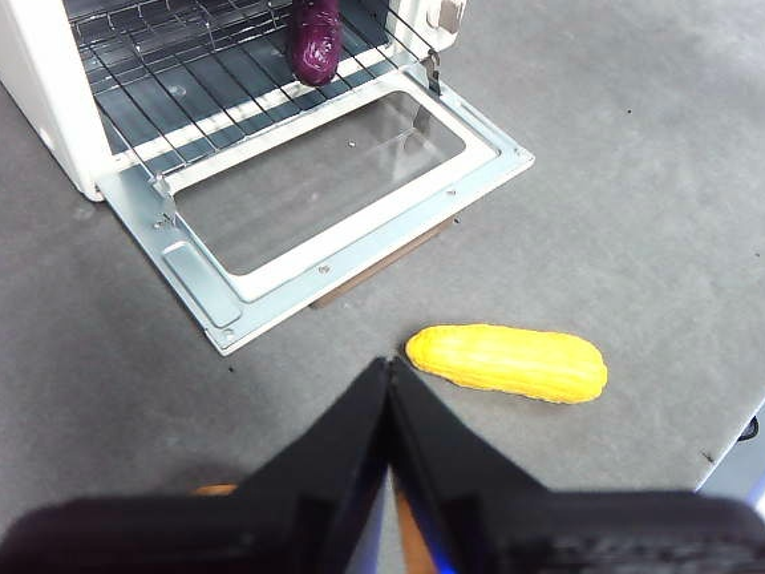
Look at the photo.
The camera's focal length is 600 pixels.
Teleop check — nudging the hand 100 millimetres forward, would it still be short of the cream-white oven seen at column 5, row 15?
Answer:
Yes
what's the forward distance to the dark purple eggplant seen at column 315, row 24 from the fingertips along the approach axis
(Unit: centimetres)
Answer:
It's 40.4 centimetres.
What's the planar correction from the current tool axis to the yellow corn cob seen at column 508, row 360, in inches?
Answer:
The gripper should go 3.0 inches to the right and 5.1 inches down.
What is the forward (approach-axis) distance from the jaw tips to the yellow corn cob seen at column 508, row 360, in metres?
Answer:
Roughly 0.238 metres ahead of the tips.
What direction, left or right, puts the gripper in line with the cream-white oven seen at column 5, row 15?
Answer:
Left, judging by the image.
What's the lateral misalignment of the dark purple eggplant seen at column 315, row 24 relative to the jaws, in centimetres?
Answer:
I'd say 5.8 centimetres to the left.
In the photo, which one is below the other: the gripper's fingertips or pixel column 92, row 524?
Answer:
Pixel column 92, row 524 appears below the gripper's fingertips in the photo.
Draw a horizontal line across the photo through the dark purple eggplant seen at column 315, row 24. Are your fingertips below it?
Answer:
Yes.
